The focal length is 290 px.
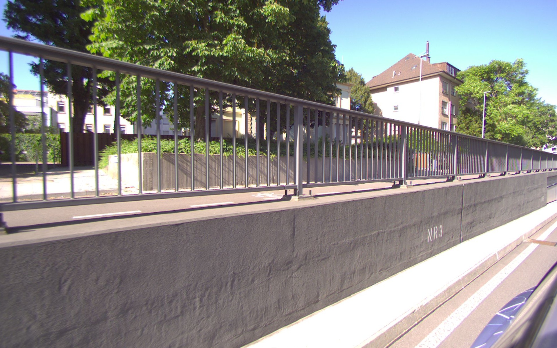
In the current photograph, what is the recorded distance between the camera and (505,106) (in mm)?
37217

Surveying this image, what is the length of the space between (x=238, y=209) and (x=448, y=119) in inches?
1734

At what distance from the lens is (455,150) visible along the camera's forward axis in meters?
6.15

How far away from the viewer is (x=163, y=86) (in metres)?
2.05

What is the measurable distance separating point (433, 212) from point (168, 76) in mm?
4248

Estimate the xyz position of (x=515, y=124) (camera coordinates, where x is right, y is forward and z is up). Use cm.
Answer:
(2939, 3523, 545)

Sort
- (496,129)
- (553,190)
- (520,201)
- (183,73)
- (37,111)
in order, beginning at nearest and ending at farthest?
1. (183,73)
2. (520,201)
3. (553,190)
4. (496,129)
5. (37,111)

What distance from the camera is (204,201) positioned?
6.50 meters

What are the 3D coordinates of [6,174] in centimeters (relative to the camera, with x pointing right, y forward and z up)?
(-983, 1056, -14)

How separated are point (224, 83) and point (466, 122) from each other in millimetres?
47794

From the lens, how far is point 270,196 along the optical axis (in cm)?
763

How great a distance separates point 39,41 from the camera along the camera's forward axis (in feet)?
5.28

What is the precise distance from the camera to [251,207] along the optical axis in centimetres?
574

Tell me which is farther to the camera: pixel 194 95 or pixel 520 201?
pixel 520 201

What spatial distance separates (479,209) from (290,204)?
13.1ft

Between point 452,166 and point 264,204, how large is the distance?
4.00m

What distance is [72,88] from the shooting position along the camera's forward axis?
63.3 inches

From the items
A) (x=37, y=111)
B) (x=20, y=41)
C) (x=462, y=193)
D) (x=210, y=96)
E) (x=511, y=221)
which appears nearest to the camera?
(x=20, y=41)

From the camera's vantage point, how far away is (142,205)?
580 centimetres

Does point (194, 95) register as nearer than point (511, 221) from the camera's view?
Yes

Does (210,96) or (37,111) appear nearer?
(210,96)

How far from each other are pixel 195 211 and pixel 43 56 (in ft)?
12.7

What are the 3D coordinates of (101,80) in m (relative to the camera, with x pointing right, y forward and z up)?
(-1.10, 1.82, 0.55)
